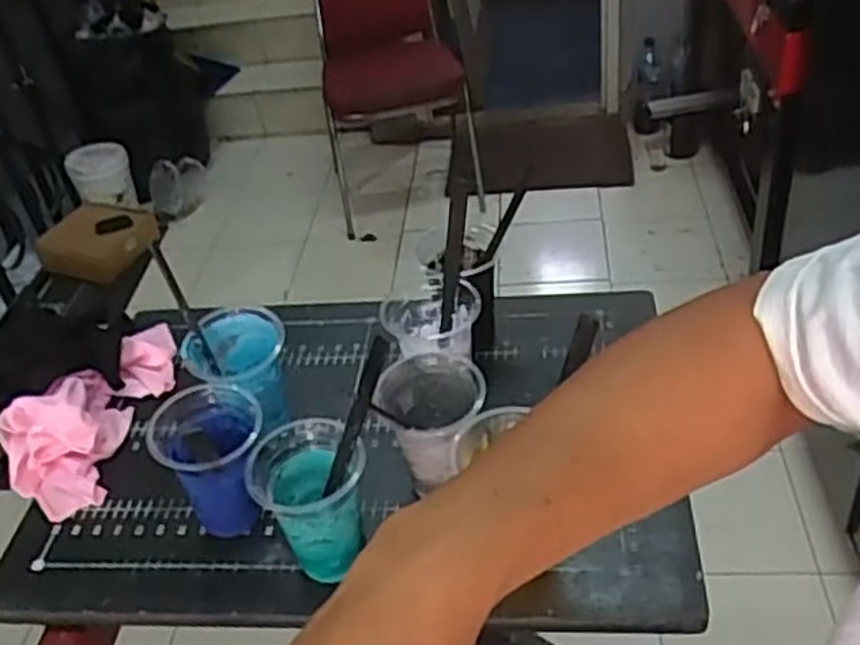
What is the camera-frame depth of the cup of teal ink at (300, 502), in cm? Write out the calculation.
Edges: (317, 417), (318, 583)
True size parallel to the image plane ≈ 13.1 cm
Size in pixels = √((318 - 317)² + (583 - 417)²) = 166 px
Focal length ≈ 860 px
Distance = focal length · true size / size in pixels = 860 · 13.1 / 166 = 67.9 cm
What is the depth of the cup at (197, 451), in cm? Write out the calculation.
Edges: (212, 384), (213, 536)
True size parallel to the image plane ≈ 12.8 cm
Size in pixels = √((213 - 212)² + (536 - 384)²) = 152 px
Distance = focal length · true size / size in pixels = 860 · 12.8 / 152 = 72.4 cm
